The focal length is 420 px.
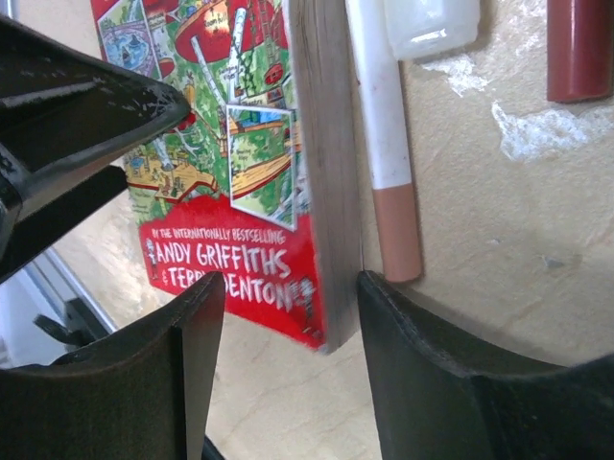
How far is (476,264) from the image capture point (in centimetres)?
12.7

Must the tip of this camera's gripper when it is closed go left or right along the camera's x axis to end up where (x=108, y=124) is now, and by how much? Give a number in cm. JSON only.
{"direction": "left", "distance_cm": 6.1}

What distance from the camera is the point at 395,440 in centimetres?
9.9

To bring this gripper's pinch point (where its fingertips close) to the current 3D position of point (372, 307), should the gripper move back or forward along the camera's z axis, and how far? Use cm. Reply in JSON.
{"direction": "back", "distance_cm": 2.3}

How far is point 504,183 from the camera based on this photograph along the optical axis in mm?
116

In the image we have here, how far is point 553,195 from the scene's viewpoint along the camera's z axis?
0.11m

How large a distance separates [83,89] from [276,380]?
0.495 ft

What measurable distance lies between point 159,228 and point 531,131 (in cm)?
16.2

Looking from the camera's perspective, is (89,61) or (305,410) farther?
(305,410)

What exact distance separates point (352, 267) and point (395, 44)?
0.07 metres

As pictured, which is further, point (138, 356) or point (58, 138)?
point (58, 138)

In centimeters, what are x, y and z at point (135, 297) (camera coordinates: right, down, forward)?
(-11.6, 4.6, 27.7)

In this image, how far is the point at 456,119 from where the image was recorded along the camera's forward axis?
120 mm

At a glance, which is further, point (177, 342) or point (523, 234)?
point (523, 234)

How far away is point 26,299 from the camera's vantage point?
0.44 m

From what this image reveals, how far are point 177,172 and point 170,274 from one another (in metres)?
0.06

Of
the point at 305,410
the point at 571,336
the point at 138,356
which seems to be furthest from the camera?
the point at 305,410

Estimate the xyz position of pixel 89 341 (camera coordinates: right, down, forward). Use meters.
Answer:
(-0.170, 0.088, 0.319)

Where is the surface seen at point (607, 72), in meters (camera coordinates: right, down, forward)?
(0.066, -0.035, 0.093)

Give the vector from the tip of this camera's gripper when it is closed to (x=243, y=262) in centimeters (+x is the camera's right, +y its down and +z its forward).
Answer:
(-2.0, -0.5, 1.4)

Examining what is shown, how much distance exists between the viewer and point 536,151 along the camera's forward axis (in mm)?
109

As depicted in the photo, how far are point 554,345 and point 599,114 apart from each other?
2.49 inches

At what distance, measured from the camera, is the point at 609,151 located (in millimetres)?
100

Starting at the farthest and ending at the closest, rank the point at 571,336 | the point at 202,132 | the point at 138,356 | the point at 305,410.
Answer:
the point at 305,410 → the point at 202,132 → the point at 571,336 → the point at 138,356

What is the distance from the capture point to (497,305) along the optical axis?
12.6 cm

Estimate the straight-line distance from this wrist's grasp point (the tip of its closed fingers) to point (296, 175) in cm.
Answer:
3.9

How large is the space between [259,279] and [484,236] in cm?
8.0
